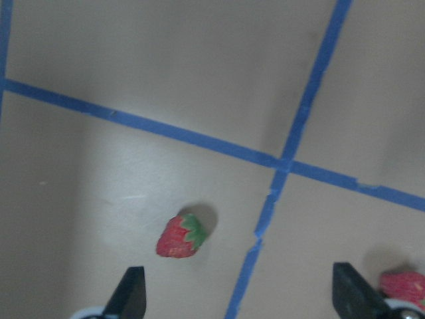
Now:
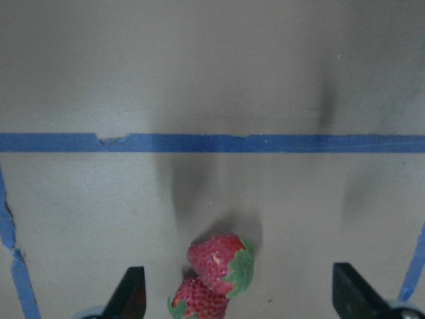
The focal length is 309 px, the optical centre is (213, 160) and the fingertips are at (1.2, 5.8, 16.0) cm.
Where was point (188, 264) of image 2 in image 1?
[378, 286]
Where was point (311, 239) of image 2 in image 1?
out of view
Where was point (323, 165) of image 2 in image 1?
out of view
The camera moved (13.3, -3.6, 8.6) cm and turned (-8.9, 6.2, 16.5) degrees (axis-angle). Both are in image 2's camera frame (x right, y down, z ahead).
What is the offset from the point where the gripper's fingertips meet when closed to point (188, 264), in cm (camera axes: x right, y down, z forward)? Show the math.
Match in image 1: (378, 286)
Lens distortion: small
With the camera's turn undone = (378, 286) rotated by (8.9, -6.2, -16.5) degrees = (352, 187)
Parallax in x = 352 - 188 = 164 px
Pixels from centre = 352 - 213 = 139 px
Depth = (focal length × move right - pixels from centre × move ahead) / parallax = (309 × 13.3 - 139 × 8.6) / 164 = (4109.7 - 1195.4) / 164 = 2914.3 / 164 = 17.8 cm
Right of the camera = (x - centre x) × depth / focal length = (188 - 213) × 17.8 / 309 = -1.4 cm
Down from the camera = (y - centre y) × depth / focal length = (264 - 160) × 17.8 / 309 = 6.0 cm
From the fingertips = (right, down, depth) - fingertips = (-1.4, 6.0, 17.8) - (1.2, 5.8, 16.0) = (-2.6, 0.2, 1.8) cm
Would closing now pinch that exact spot? no
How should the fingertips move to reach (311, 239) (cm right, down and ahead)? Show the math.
Match in image 1: out of view, so can't triangulate
Estimated depth ≈ 18.1 cm
Right of the camera = (x - centre x) × depth / focal length = (311 - 213) × 18.1 / 309 = 5.7 cm
Down from the camera = (y - centre y) × depth / focal length = (239 - 160) × 18.1 / 309 = 4.6 cm
From the fingertips = (right, down, depth) - fingertips = (5.7, 4.6, 18.1) - (1.2, 5.8, 16.0) = (4.5, -1.2, 2.1) cm
Would closing now pinch that exact spot? no
